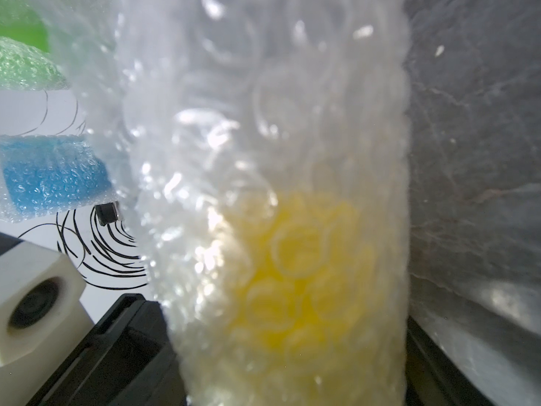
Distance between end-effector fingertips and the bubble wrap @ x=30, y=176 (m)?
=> My estimate: 0.332 m.
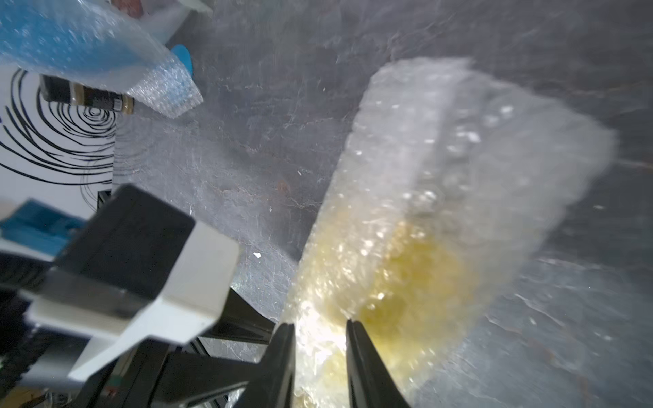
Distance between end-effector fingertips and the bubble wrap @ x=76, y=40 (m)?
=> My estimate: 0.328 m.
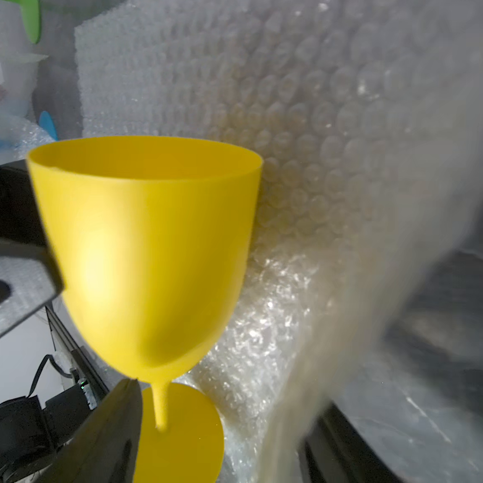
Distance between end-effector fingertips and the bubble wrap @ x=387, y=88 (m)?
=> My estimate: 0.102 m.
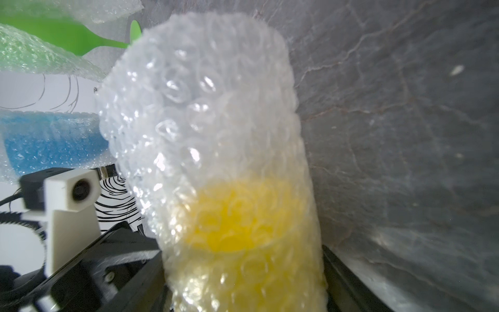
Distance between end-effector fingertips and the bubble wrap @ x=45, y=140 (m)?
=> My estimate: 0.299 m.
